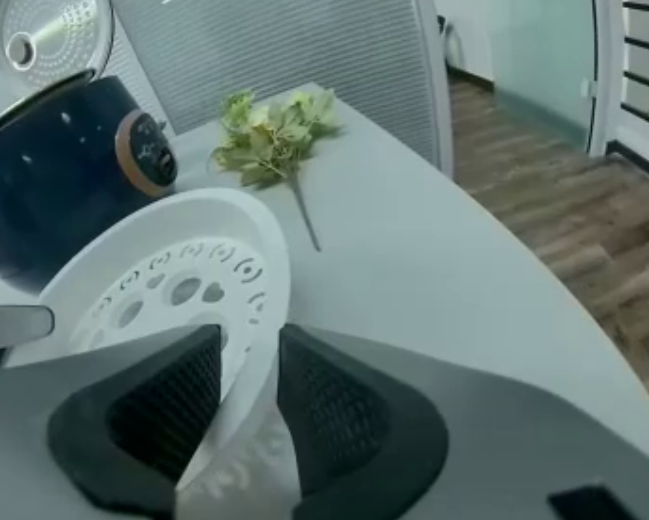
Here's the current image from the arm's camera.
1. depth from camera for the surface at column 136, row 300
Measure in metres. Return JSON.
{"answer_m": 0.181}
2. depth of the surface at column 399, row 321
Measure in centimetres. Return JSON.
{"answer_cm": 19.5}
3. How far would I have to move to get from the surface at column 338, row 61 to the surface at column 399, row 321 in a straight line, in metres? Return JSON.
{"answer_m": 1.028}
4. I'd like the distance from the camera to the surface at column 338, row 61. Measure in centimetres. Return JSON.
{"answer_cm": 89.4}
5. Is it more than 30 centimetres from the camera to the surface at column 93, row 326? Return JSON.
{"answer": false}
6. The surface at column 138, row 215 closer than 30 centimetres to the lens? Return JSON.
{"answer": true}
